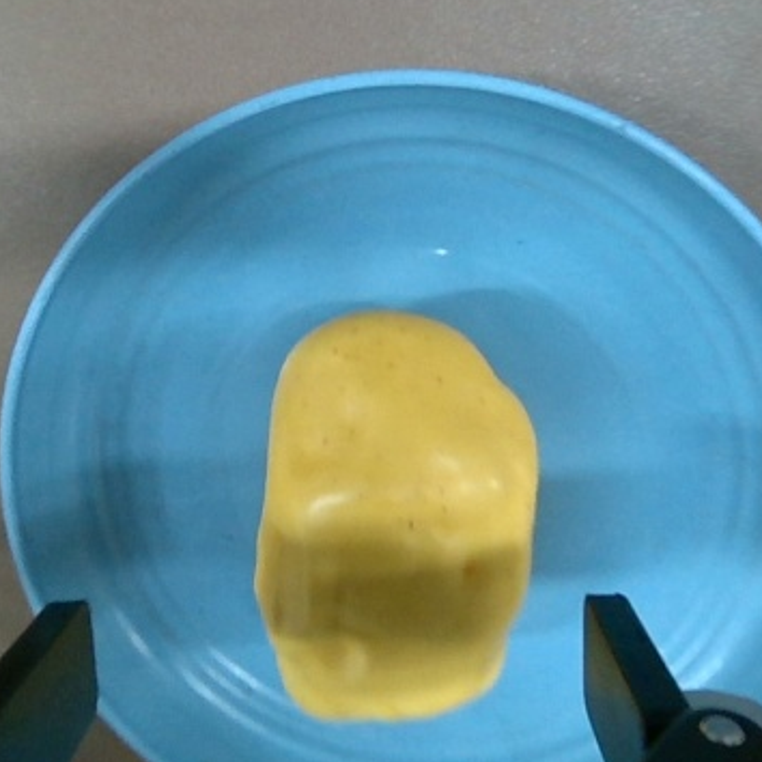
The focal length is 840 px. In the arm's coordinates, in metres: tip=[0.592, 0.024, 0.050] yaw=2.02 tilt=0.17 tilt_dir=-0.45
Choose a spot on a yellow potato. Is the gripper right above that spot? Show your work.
Yellow potato: pixel (401, 481)
Going straight down, the gripper lands at: (340, 616)
Error right in the picture ≈ 0.012 m
Error up in the picture ≈ 0.030 m
Picture right, in the arm's axes = (cos(yaw), sin(yaw)) = (cos(2.02), sin(2.02)) = (-0.434, 0.901)
Picture up, in the arm's axes = (-sin(yaw), cos(yaw)) = (-0.901, -0.434)
Move = error right × picture right + error up × picture up = 0.012 × (-0.434, 0.901) + 0.030 × (-0.901, -0.434) = (-0.032, -0.002) m
Target = tip + move = (0.592, 0.024) + (-0.032, -0.002) = (0.560, 0.022) m
Length of the move = √((-0.032)² + (-0.002)²) = 0.032 m
Lined up (within 0.02 m)? 0.032 ≥ 0.02, so no
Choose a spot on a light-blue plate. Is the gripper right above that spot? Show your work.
Light-blue plate: pixel (659, 336)
Going straight down, the gripper lands at: (340, 616)
Error right in the picture ≈ 0.065 m
Error up in the picture ≈ 0.048 m
Picture right, in the arm's axes = (cos(yaw), sin(yaw)) = (cos(2.02), sin(2.02)) = (-0.434, 0.901)
Picture up, in the arm's axes = (-sin(yaw), cos(yaw)) = (-0.901, -0.434)
Move = error right × picture right + error up × picture up = 0.065 × (-0.434, 0.901) + 0.048 × (-0.901, -0.434) = (-0.071, 0.038) m
Target = tip + move = (0.592, 0.024) + (-0.071, 0.038) = (0.521, 0.062) m
Length of the move = √((-0.071)² + 0.038²) = 0.081 m
Lined up (within 0.02 m)? 0.081 ≥ 0.02, so no
